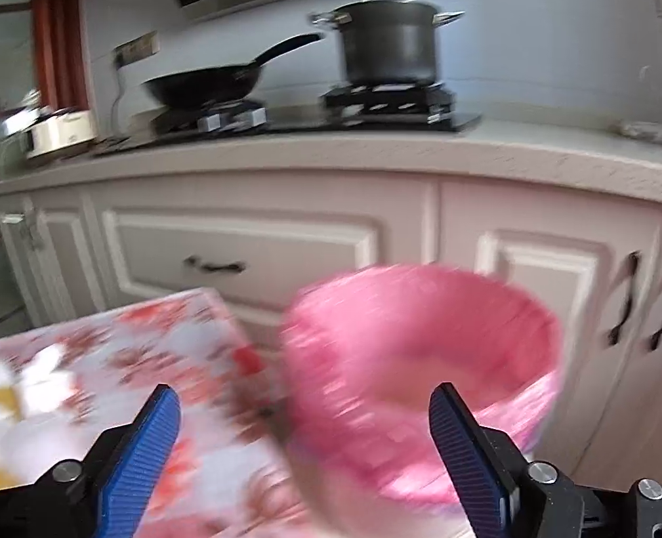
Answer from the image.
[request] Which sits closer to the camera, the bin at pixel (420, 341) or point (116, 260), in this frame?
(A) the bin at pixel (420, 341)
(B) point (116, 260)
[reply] A
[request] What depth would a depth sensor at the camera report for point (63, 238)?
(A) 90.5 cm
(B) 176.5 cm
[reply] A
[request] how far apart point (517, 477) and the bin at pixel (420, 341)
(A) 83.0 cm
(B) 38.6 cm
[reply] B
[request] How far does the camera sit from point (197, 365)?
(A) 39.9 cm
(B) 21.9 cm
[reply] A
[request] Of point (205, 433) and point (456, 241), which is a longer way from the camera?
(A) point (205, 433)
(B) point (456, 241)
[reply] B
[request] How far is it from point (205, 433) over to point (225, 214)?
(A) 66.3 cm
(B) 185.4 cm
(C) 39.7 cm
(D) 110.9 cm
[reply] C
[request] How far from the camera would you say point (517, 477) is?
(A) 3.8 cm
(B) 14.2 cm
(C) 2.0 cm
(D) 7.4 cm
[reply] D
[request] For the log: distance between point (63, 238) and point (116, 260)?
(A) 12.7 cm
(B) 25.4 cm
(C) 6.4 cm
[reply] B
